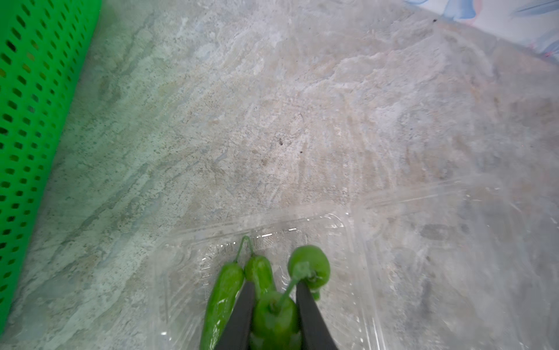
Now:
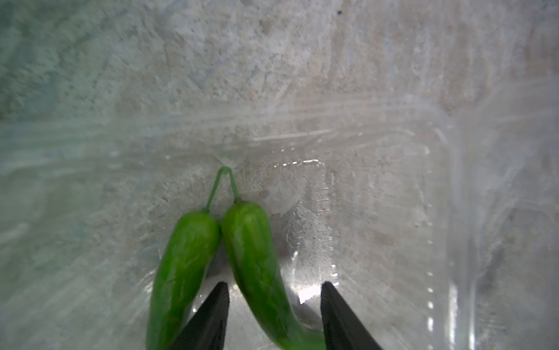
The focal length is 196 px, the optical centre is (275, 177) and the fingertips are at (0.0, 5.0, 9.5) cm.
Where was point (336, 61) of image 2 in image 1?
[301, 175]
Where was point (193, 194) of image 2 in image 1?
[226, 253]
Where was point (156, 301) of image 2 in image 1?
[210, 318]
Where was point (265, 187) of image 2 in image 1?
[267, 246]
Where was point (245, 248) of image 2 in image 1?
[259, 281]
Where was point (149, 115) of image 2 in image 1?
[205, 210]
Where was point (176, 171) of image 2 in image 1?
[217, 240]
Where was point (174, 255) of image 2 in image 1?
[221, 286]
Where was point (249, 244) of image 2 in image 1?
[261, 278]
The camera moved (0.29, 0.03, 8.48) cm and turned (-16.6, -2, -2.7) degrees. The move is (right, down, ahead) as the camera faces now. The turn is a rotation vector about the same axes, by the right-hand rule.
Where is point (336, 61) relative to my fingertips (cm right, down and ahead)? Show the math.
In image 1: (301, 175)
Lens distortion: small, but non-square pixels can throw off triangulation
Depth by eye ~ 10.5 cm
Right of the camera ~ 3.3 cm
Down from the camera ~ -5.9 cm
Offset = (right, down, depth) - fingertips = (3.3, -5.9, 10.5) - (0.0, 5.0, 9.5) = (3.3, -10.9, 1.0) cm
Between the fingers? no
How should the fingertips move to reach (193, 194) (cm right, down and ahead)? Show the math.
In image 1: (226, 253)
Lens distortion: small
Corrected for the turn = (226, 253) rotated by (16.6, 2, 2.7) degrees = (234, 190)
Disparity in x = 234 - 193 = 41 px
Pixels from centre = 234 - 275 = -41 px
Depth = (focal length * move right - pixels from centre * move ahead) / disparity = (196 * 0.29 - (-41) * 8.48) / 41 = (56.84 - (-347.68)) / 41 = 404.52 / 41 = 9.9 cm
Right of the camera = (x - centre x) * depth / focal length = (193 - 275) * 9.9 / 196 = -4.1 cm
Down from the camera = (y - centre y) * depth / focal length = (194 - 177) * 9.9 / 196 = 0.9 cm
Offset = (right, down, depth) - fingertips = (-4.1, 0.9, 9.9) - (0.0, 5.0, 9.5) = (-4.1, -4.1, 0.4) cm
Between the fingers? no
